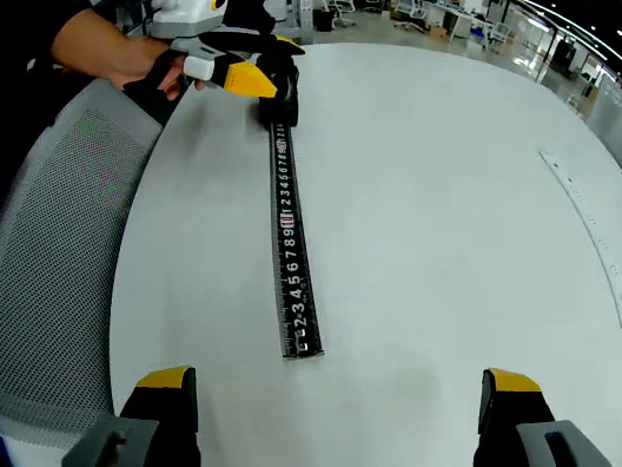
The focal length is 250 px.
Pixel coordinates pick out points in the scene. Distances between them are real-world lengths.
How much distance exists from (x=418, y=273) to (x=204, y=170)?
0.753 feet

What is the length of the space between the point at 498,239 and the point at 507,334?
8.5cm

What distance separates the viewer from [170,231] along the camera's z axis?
211 millimetres

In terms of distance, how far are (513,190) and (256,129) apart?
11.71 inches

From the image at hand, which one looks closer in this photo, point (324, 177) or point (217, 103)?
point (324, 177)

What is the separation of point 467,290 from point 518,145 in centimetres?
24.7

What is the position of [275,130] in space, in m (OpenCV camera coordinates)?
(-0.042, -0.114, 0.259)

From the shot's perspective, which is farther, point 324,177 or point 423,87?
point 423,87

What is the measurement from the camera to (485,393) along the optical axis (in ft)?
0.229

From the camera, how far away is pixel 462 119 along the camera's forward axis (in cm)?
26.1

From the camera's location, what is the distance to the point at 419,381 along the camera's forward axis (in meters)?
0.132

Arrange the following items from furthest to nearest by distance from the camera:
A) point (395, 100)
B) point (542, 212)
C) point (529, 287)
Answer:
point (395, 100), point (542, 212), point (529, 287)

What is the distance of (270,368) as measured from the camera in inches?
5.80

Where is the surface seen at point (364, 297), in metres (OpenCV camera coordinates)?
(0.037, 0.045, 0.166)

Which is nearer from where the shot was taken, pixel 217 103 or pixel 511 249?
pixel 511 249

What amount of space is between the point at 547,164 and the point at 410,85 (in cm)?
23.4

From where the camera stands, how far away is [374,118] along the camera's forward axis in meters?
0.263

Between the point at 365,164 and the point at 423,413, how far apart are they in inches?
8.40

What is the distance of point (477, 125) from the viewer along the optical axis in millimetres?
256

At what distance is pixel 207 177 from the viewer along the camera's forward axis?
0.238m

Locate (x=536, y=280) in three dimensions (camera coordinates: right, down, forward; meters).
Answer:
(0.199, 0.039, 0.151)

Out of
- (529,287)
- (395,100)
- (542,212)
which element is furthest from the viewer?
(395,100)

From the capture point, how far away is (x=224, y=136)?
271mm
